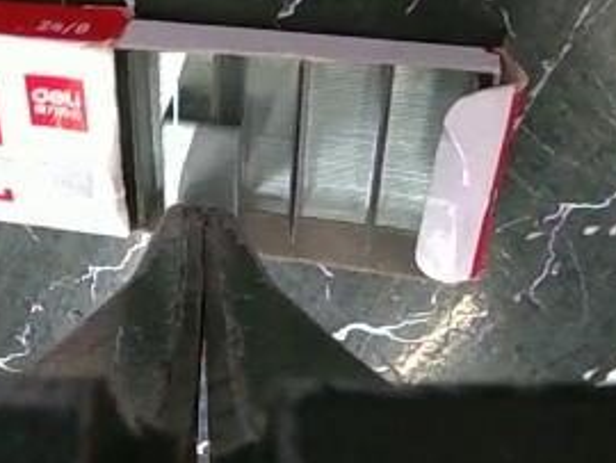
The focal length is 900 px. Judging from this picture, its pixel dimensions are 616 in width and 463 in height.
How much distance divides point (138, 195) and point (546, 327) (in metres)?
0.077

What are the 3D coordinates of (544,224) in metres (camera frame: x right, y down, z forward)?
(0.039, -0.002, 0.153)

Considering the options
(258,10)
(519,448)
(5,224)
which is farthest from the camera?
(5,224)

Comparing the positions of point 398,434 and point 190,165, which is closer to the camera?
point 398,434

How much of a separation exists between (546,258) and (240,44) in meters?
0.066

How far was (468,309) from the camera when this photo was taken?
16.8 cm

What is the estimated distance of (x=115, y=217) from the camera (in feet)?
0.492

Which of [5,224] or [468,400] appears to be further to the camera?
[5,224]

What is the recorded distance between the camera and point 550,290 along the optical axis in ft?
0.534

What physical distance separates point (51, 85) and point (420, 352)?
87mm

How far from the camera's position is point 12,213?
0.152m

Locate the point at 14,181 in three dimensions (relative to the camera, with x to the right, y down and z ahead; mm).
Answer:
(-50, -8, 147)

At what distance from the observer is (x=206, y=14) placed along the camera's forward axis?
0.443 ft

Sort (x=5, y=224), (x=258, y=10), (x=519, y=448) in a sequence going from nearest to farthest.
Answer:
(x=519, y=448), (x=258, y=10), (x=5, y=224)

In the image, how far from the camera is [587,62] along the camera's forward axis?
0.435ft

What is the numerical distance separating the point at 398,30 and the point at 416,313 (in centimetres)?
5.9

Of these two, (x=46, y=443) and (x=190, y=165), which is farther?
(x=190, y=165)

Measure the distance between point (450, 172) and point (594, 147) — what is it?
0.082 ft

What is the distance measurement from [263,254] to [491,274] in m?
0.057

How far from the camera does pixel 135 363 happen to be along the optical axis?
0.279ft

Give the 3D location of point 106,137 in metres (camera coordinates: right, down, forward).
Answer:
(-0.032, -0.015, 0.139)

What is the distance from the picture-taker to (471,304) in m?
0.168

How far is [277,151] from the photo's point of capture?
14.4cm
